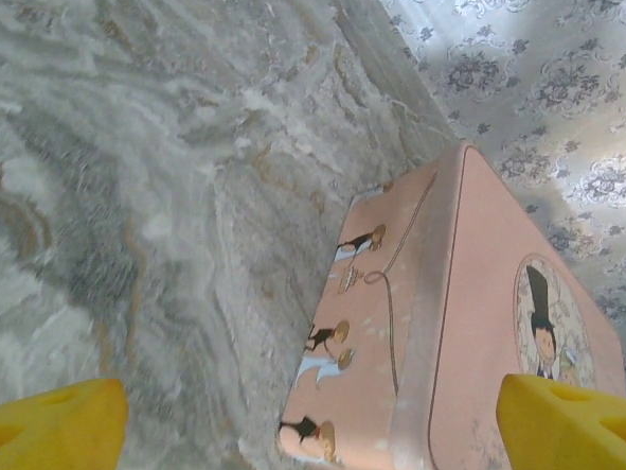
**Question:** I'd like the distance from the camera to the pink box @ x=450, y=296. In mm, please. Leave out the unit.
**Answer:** 177

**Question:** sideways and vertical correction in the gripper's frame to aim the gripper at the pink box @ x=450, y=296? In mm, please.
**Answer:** 63 right, then 26 down

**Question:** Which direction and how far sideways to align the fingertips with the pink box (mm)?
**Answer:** 63 right

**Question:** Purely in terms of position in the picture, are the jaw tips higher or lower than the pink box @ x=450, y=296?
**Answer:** lower

